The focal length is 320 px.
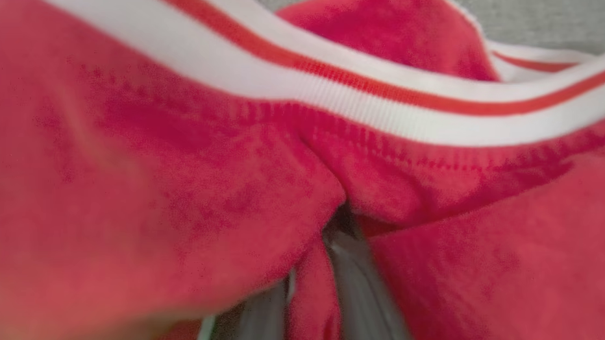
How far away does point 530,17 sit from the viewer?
0.118 m

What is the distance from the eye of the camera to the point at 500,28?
0.118 metres

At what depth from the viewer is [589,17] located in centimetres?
11.7

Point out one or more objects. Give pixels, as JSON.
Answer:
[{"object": "garment", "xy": [112, 178]}]

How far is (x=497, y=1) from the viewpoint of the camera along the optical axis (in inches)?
4.72

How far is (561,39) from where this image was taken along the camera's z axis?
0.116 meters

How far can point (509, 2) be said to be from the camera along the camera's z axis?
11.9 cm
